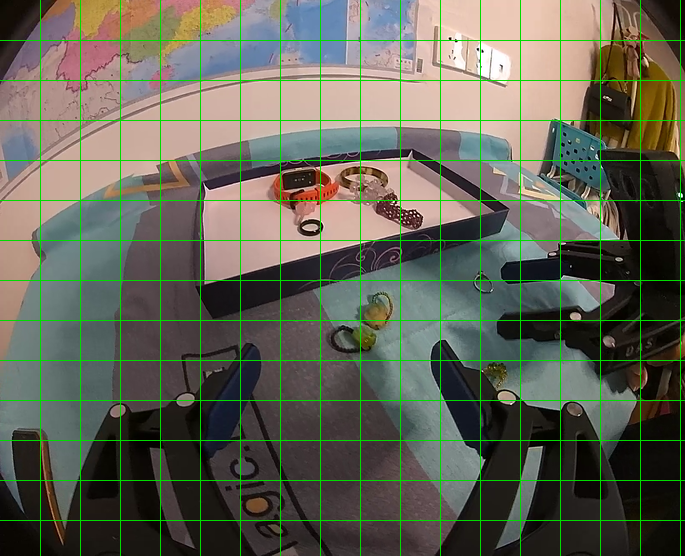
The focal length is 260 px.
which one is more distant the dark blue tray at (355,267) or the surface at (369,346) dark blue tray at (355,267)
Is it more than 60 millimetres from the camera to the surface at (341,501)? Yep.
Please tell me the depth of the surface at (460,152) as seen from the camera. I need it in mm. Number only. 494
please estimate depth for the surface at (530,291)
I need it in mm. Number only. 196
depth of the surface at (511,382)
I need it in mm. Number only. 137
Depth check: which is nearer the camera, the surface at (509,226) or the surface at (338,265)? surface at (338,265)
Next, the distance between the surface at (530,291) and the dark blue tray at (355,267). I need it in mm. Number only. 162
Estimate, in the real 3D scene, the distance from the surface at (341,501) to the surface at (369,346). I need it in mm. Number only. 94
